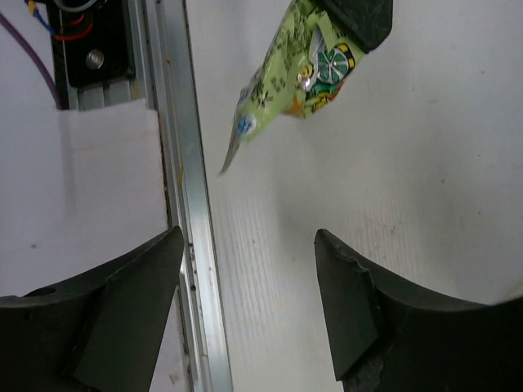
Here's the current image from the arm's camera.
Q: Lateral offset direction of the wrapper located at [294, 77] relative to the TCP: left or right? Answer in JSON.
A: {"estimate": "right"}
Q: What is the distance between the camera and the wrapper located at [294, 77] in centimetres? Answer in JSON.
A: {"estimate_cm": 12.9}
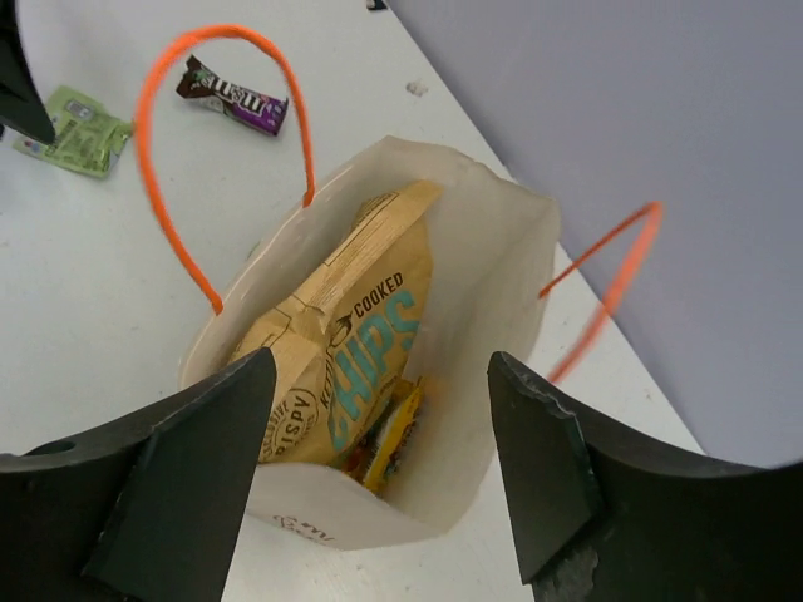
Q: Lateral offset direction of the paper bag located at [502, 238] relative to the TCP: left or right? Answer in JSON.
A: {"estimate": "right"}
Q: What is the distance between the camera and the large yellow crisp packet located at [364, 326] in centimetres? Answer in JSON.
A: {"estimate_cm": 30.7}
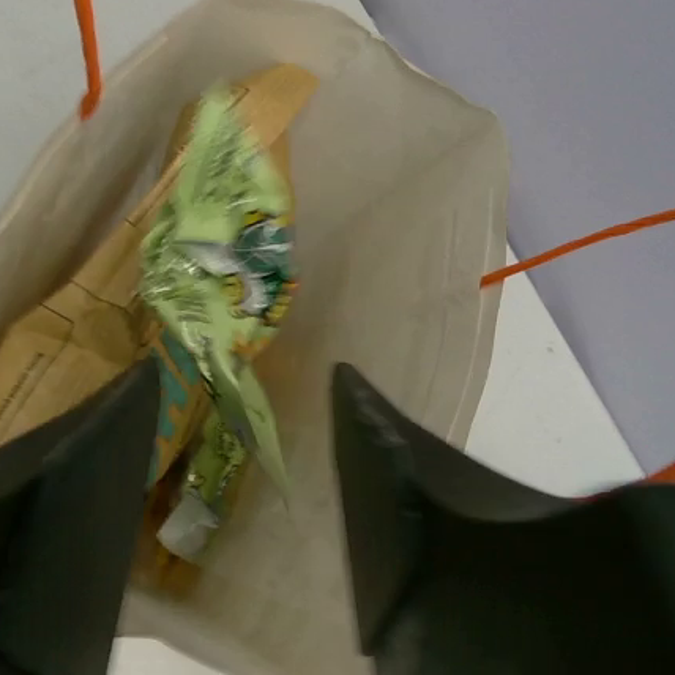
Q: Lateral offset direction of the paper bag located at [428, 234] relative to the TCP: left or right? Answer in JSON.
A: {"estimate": "right"}
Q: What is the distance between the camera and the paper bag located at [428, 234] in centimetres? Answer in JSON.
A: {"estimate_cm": 26.4}
